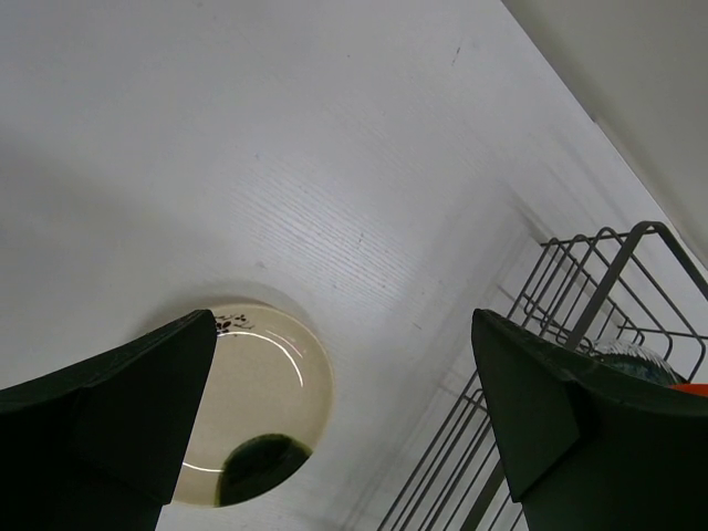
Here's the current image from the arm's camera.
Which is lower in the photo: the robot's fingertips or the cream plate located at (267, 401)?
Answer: The cream plate located at (267, 401)
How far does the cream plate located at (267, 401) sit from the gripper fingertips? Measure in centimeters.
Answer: Approx. 20.4 centimeters
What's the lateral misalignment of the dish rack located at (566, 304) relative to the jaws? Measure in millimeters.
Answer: Right by 230 millimeters
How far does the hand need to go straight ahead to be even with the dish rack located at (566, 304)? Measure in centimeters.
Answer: Approx. 18.0 centimeters
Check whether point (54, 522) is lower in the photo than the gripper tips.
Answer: Yes
